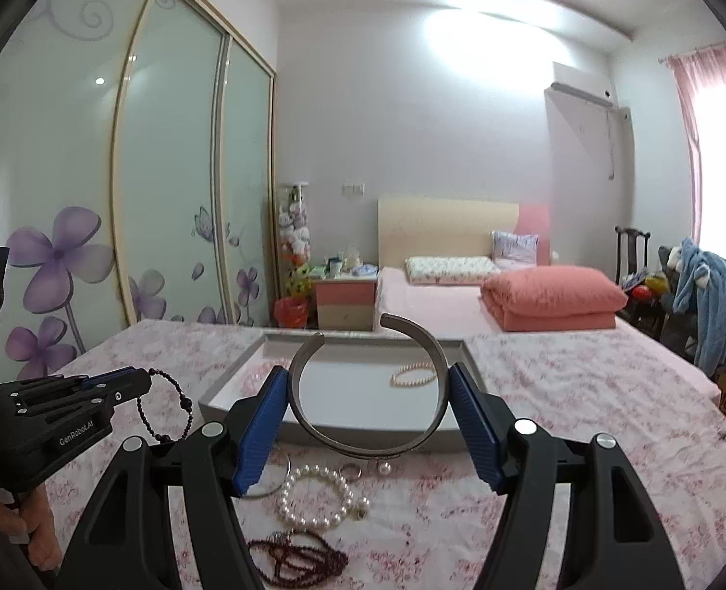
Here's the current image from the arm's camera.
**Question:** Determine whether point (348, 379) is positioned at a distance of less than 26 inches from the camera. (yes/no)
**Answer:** yes

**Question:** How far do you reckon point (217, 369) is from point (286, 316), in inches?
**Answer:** Roughly 68.4 inches.

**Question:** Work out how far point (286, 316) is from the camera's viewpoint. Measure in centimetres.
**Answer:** Roughly 212.9 centimetres from the viewpoint.

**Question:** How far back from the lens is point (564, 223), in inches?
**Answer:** It's roughly 86.5 inches from the lens.

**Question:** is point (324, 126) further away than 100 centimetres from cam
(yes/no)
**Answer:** yes

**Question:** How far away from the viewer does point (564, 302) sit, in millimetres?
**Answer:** Point (564, 302) sits about 1109 millimetres away.

